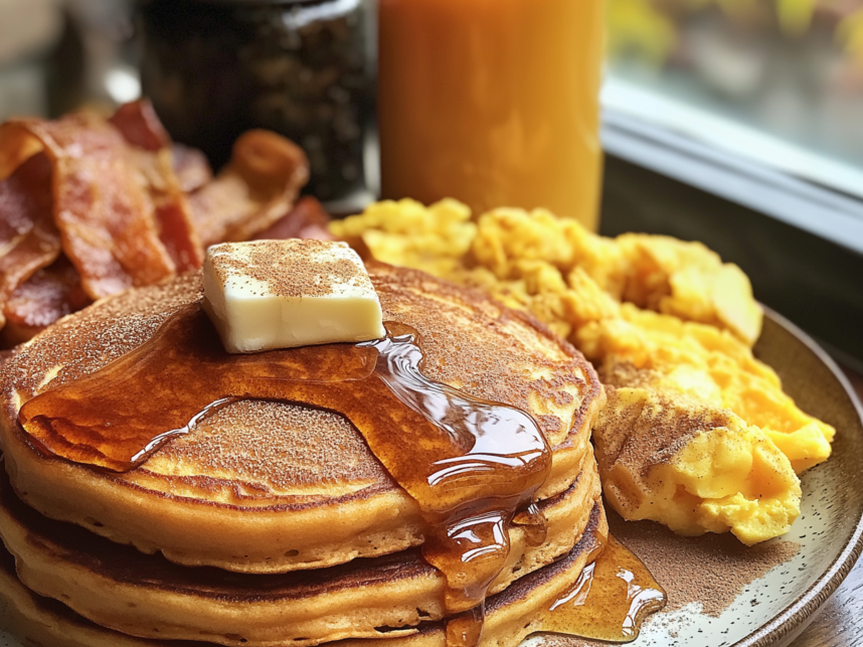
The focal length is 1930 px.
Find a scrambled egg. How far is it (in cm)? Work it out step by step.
Position in the image: (644, 356)
Endpoints: (404, 199), (801, 492)
Size in the image = √((801 − 404)² + (492 − 199)²) = 493 px
Actual size ≈ 13.0 cm
Depth = focal length × actual size ÷ size in the image = 1930 × 13.0 ÷ 493 = 50.9 cm
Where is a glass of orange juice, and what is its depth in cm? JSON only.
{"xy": [491, 29], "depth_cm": 58.7}
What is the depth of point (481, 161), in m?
0.606
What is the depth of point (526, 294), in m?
0.523
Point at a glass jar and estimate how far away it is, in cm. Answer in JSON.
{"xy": [261, 38], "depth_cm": 61.6}
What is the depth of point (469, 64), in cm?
59.4
